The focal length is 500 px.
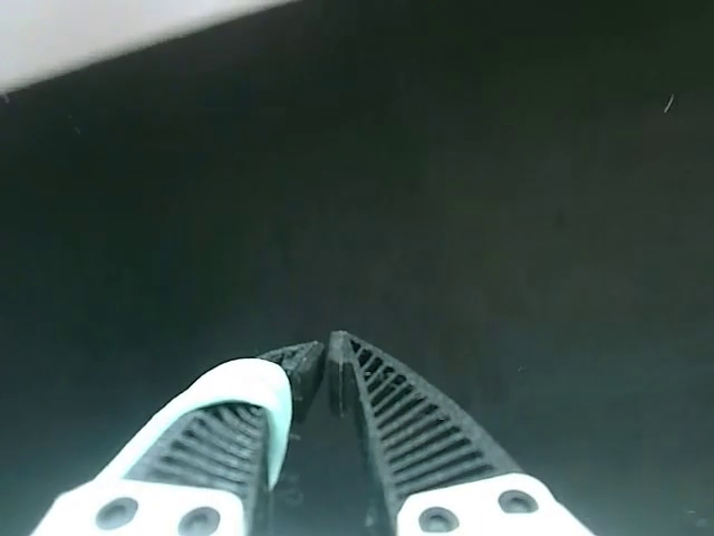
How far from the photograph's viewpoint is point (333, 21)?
1.019ft

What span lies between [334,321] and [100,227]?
15.4 centimetres

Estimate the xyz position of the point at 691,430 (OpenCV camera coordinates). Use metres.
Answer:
(0.156, 0.079, 0.245)

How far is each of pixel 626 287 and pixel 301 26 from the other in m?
0.241

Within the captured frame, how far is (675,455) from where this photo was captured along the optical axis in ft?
0.797

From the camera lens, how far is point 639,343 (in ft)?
0.827

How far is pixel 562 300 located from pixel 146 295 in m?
0.232

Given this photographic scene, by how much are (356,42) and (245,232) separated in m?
0.134

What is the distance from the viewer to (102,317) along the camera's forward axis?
0.293 meters

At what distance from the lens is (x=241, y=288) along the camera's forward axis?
0.287 metres

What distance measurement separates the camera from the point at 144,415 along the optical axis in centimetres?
27.9

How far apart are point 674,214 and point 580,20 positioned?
125 mm

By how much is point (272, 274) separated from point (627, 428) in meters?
0.200

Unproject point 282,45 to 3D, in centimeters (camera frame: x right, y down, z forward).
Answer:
(-5.4, -13.8, 31.2)

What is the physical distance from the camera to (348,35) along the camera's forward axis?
0.309m

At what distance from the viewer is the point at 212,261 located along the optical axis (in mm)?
292

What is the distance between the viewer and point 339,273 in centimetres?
28.4

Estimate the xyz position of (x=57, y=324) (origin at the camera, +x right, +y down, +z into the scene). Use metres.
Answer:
(-0.182, 0.033, 0.294)
